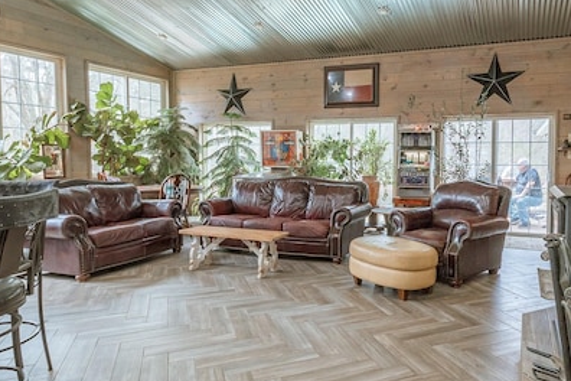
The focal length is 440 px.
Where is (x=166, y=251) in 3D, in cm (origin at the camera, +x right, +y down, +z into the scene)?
(-145, 77, 586)

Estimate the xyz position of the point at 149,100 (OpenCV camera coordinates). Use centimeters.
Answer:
(-262, -178, 928)

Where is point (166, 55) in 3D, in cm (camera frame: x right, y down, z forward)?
(-221, -257, 892)

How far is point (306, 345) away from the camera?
285 centimetres

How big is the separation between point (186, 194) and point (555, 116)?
5723mm

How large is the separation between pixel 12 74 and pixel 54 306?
4.61m

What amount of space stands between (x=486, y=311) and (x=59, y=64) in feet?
24.0

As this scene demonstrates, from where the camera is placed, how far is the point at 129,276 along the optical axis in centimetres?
475

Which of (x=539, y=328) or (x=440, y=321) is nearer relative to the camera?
(x=539, y=328)

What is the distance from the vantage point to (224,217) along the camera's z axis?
5858mm

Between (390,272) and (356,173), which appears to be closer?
(390,272)

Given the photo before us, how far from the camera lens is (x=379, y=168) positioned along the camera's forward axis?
7.53 metres

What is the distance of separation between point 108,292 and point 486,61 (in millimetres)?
5956

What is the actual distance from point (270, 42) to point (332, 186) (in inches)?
127

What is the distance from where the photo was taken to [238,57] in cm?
849

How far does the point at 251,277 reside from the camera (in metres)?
4.55

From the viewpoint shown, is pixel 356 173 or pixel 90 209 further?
pixel 356 173

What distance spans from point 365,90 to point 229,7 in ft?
8.27

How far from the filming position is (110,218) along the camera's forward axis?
555 centimetres

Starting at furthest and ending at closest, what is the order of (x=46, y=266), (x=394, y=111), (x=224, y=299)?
(x=394, y=111), (x=46, y=266), (x=224, y=299)

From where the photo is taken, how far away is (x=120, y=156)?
7.72 m

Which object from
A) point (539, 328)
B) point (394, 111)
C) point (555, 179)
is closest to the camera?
point (539, 328)

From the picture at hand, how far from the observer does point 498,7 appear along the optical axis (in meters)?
5.48
